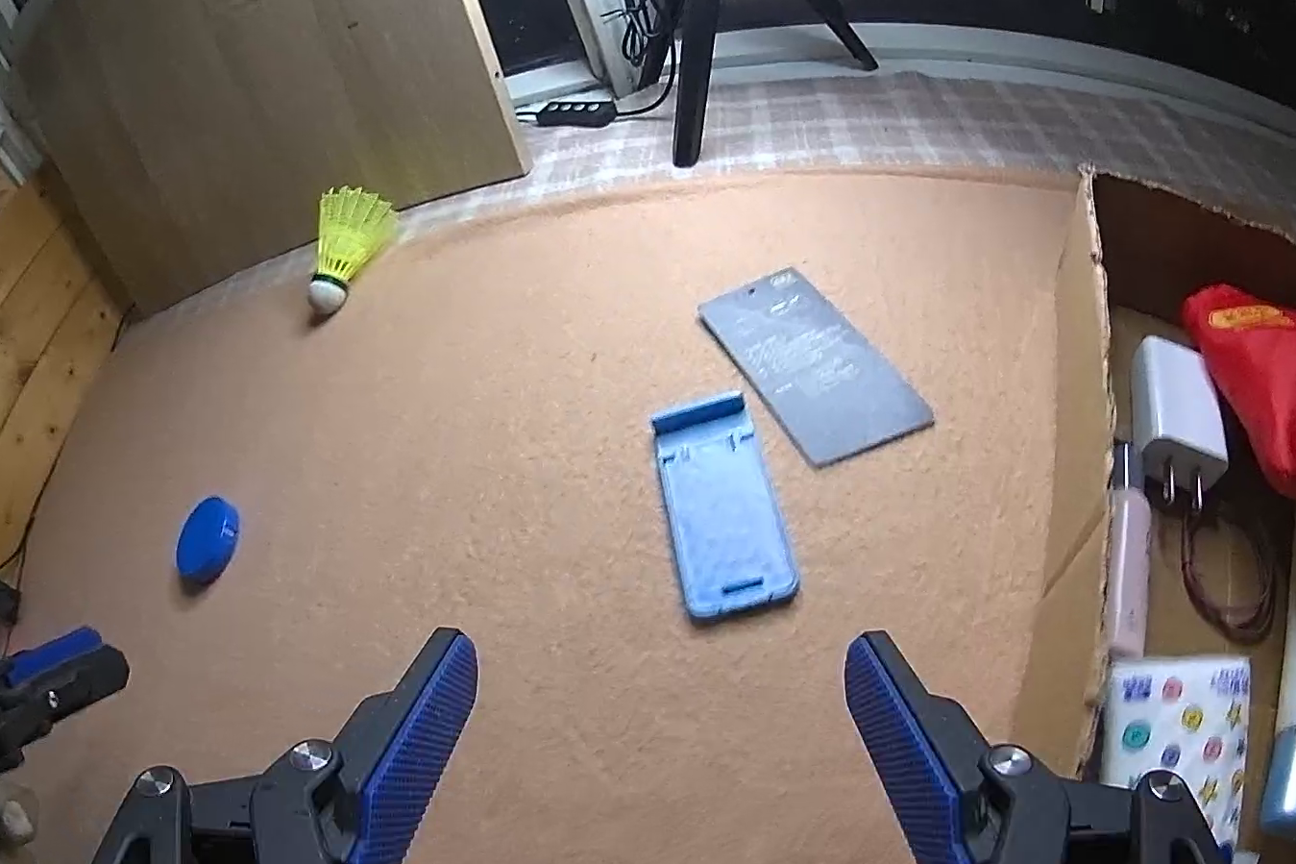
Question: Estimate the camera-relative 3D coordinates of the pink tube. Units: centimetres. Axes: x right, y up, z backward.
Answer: (13.5, -2.8, -13.0)

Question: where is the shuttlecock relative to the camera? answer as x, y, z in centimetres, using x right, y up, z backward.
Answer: (-20.0, 14.8, -32.3)

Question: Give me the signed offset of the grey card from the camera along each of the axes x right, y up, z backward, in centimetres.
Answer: (5.8, 3.7, -21.5)

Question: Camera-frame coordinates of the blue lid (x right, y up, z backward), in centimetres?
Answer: (-23.8, -3.1, -24.8)

